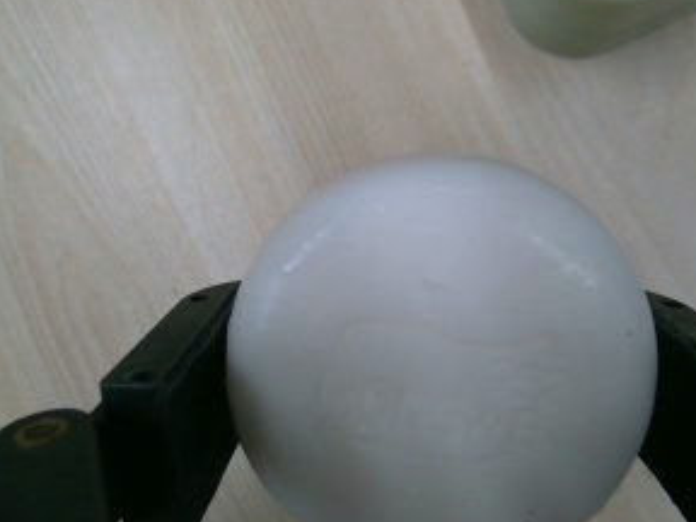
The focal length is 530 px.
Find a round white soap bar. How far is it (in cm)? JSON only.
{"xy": [443, 339], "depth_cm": 6.6}
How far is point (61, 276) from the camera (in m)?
0.157
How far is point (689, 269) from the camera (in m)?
0.149
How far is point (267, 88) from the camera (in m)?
0.150
